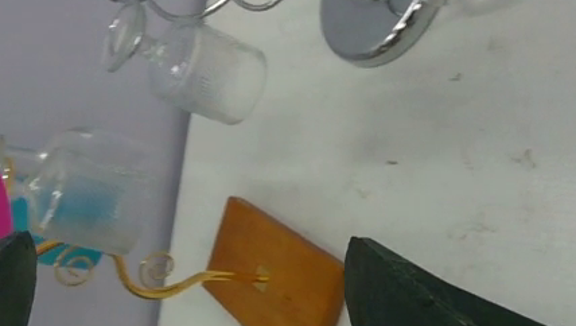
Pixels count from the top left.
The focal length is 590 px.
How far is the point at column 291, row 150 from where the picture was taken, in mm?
664 millimetres
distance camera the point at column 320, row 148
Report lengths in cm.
62.7 centimetres
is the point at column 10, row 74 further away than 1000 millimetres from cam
no
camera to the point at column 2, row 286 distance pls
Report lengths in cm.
11.5 centimetres
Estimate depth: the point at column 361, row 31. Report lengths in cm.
58.2 centimetres
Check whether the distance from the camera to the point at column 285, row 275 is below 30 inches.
yes
